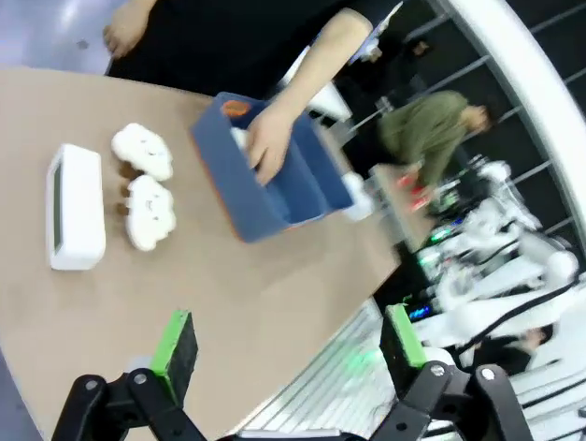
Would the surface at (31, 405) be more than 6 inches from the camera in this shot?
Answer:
yes
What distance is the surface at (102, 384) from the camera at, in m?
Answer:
approximately 0.090 metres
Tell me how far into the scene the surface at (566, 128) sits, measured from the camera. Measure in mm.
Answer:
approximately 3206 millimetres
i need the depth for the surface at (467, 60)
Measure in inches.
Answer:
approximately 148.4 inches
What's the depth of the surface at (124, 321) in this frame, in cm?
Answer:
approximately 36.0 centimetres
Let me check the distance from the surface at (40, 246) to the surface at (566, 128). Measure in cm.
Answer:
approximately 491.8 centimetres
